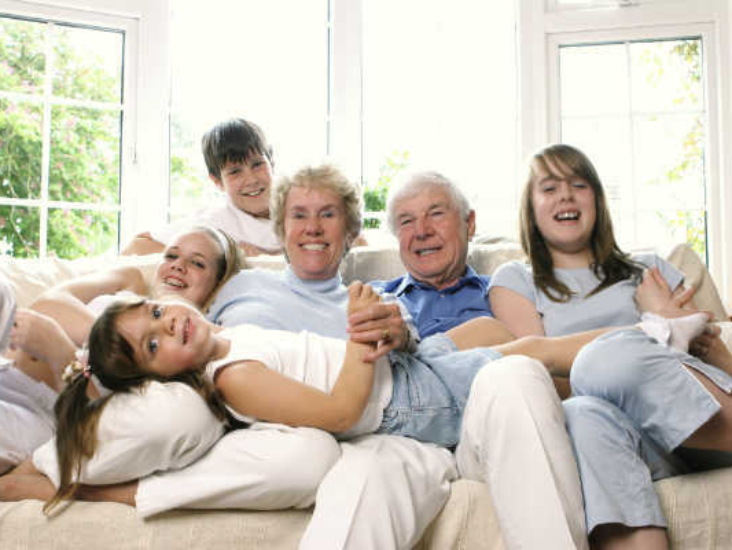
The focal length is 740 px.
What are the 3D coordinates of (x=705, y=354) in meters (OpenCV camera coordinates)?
(0.66, 0.15, 1.45)

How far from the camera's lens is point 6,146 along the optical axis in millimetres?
3312

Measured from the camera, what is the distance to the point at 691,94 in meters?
3.74

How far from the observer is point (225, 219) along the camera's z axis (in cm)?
230

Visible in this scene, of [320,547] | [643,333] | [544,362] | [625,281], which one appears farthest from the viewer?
[625,281]

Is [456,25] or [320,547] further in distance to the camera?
[456,25]

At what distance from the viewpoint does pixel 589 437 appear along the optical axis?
1.12m

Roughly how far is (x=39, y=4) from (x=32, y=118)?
20.4 inches

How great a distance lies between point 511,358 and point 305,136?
2701mm

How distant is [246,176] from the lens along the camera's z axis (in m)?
2.34

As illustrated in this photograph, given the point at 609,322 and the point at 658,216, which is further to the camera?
the point at 658,216

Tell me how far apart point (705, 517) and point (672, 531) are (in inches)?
2.2

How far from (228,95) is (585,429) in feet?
9.70

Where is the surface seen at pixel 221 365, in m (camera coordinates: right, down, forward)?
(-0.24, 0.15, 1.24)

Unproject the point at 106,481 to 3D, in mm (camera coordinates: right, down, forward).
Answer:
(-399, 318, 1125)

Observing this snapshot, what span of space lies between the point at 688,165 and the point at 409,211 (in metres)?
2.43

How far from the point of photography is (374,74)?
12.6ft

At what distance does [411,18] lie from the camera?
3859 millimetres

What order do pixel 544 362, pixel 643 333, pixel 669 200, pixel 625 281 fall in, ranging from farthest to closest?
1. pixel 669 200
2. pixel 625 281
3. pixel 544 362
4. pixel 643 333

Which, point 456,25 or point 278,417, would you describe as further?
point 456,25

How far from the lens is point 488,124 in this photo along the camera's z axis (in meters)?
3.86

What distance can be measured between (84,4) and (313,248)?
7.77 ft

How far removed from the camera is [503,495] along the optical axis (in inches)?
42.6
